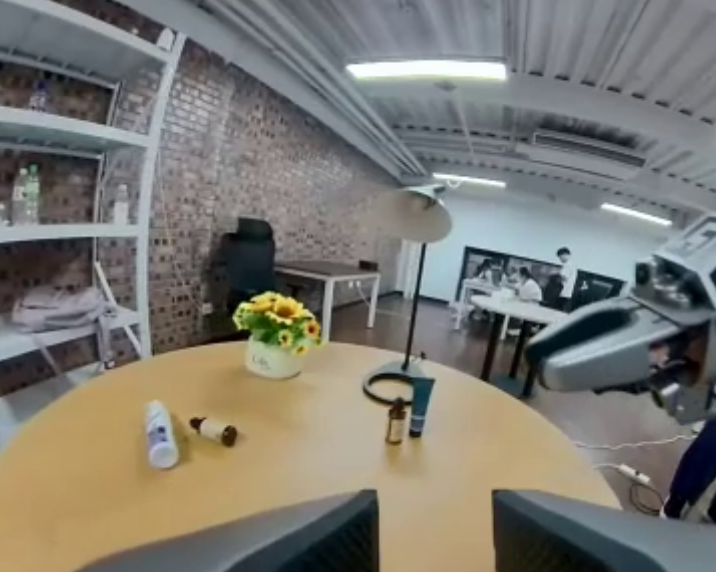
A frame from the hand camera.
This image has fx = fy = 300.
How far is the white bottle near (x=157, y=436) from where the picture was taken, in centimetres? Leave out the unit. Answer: 36.7
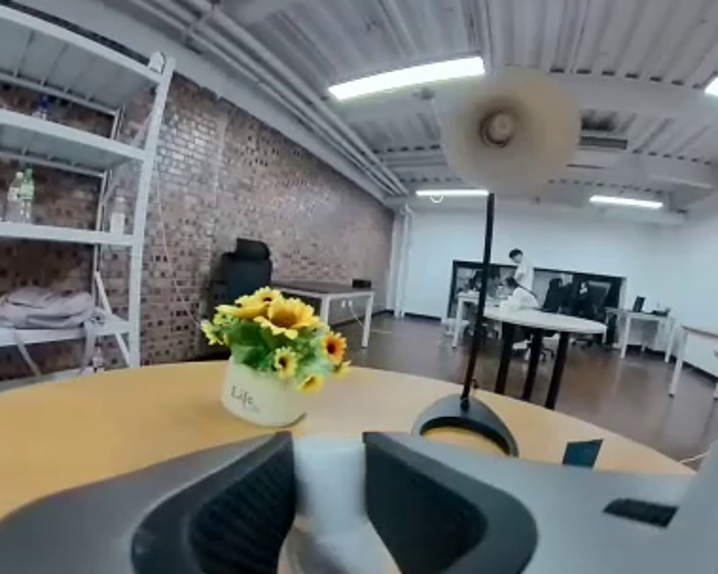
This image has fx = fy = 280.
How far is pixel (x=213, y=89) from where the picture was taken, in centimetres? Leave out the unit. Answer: 194.3
